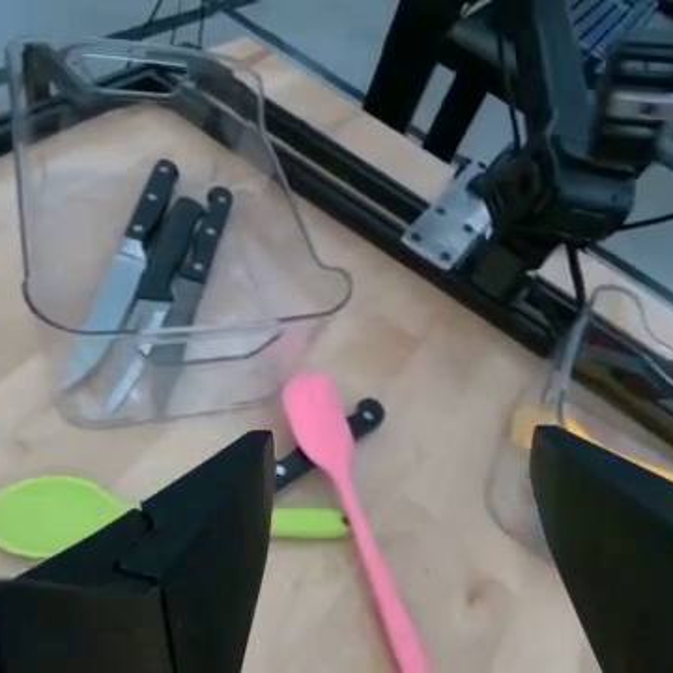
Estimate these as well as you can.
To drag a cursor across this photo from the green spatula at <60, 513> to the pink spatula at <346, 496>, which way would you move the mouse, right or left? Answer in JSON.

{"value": "right"}

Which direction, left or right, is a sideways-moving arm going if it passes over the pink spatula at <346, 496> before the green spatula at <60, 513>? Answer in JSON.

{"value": "left"}

